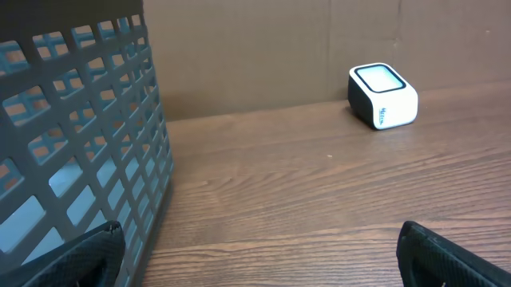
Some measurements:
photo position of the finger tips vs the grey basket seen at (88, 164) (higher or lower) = lower
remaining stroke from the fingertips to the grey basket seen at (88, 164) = 81 millimetres
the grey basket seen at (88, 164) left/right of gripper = left
